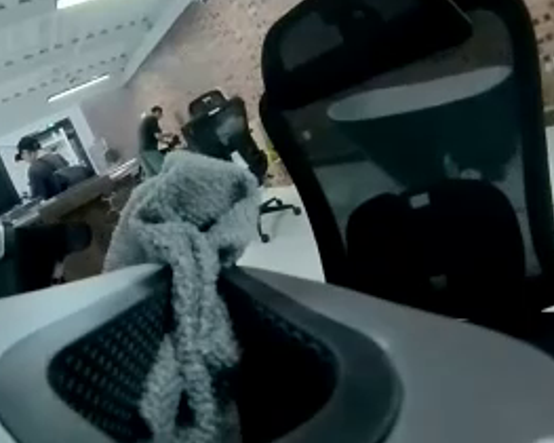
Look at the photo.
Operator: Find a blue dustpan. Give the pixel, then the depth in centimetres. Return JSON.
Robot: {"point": null, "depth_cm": null}
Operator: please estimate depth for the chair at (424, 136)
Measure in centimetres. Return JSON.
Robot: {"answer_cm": 50.4}
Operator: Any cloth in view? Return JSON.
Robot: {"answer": true}
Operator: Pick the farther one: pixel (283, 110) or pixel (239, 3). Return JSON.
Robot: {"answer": "pixel (239, 3)"}
